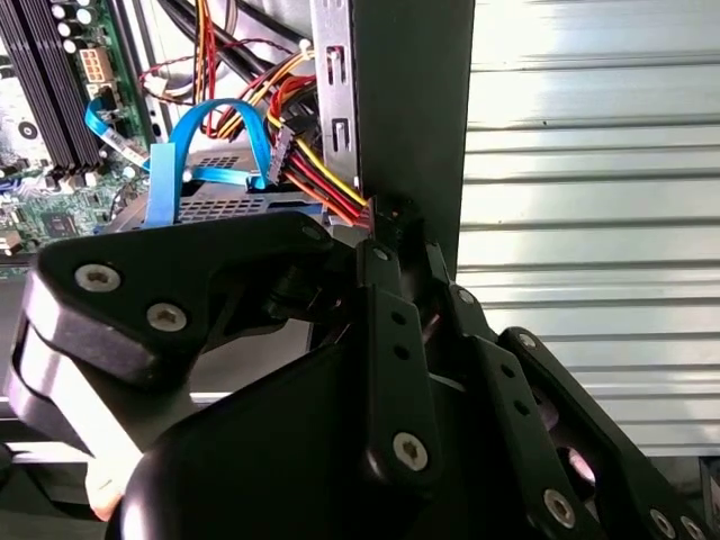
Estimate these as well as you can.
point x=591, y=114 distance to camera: 31 cm
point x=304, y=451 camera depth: 7 cm
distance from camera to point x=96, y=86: 28 cm
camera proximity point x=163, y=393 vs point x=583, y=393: Point x=163, y=393
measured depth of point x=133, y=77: 29 cm
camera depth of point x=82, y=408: 7 cm
